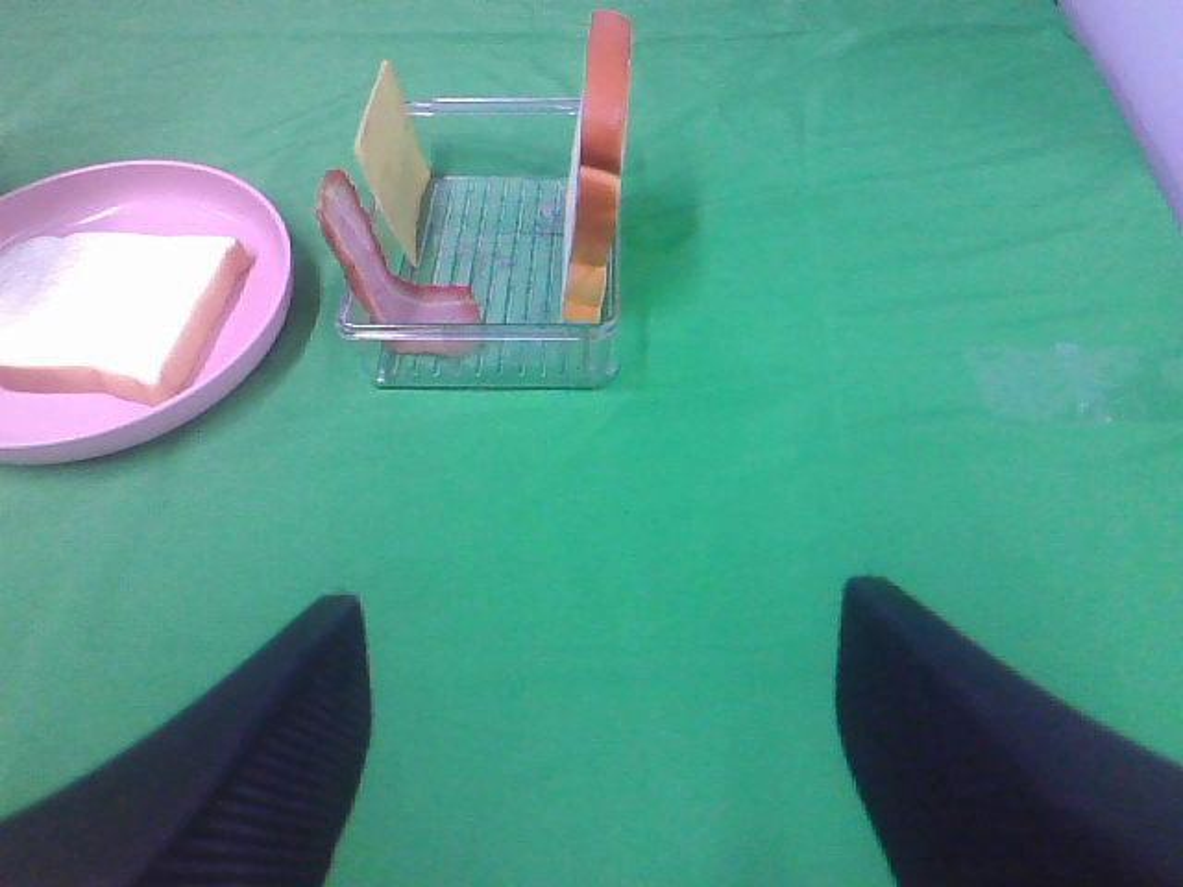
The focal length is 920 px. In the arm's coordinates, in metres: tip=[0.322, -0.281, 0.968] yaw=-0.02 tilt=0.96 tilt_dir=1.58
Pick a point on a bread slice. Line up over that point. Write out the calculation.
Bread slice: at (108, 313)
Spot straight below the gripper: below the image
Offset right in the image ≈ -0.244 m
Offset up in the image ≈ 0.264 m
Image right, in the arm's axes = (cos(yaw), sin(yaw)) = (cos(-0.02), sin(-0.02)) = (1.000, -0.020)
Image up, in the arm's axes = (-sin(yaw), cos(yaw)) = (0.020, 1.000)
Move = offset right × image right + offset up × image up = -0.244 × (1.000, -0.020) + 0.264 × (0.020, 1.000) = (-0.239, 0.269) m
New position = tip + move = (0.322, -0.281) + (-0.239, 0.269) = (0.083, -0.012) m
Distance to move = √((-0.239)² + 0.269²) = 0.360 m
Lined up already (within 0.02 m)? 0.360 ≥ 0.02, so no
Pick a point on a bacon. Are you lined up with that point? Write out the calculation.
Bacon: at (392, 300)
Spot straight below the gripper: below the image
Offset right in the image ≈ -0.102 m
Offset up in the image ≈ 0.269 m
Image right, in the arm's axes = (cos(yaw), sin(yaw)) = (cos(-0.02), sin(-0.02)) = (1.000, -0.020)
Image up, in the arm's axes = (-sin(yaw), cos(yaw)) = (0.020, 1.000)
Move = offset right × image right + offset up × image up = -0.102 × (1.000, -0.020) + 0.269 × (0.020, 1.000) = (-0.097, 0.271) m
New position = tip + move = (0.322, -0.281) + (-0.097, 0.271) = (0.225, -0.010) m
Distance to move = √((-0.097)² + 0.271²) = 0.288 m
Lined up (within 0.02 m)? 0.288 ≥ 0.02, so no
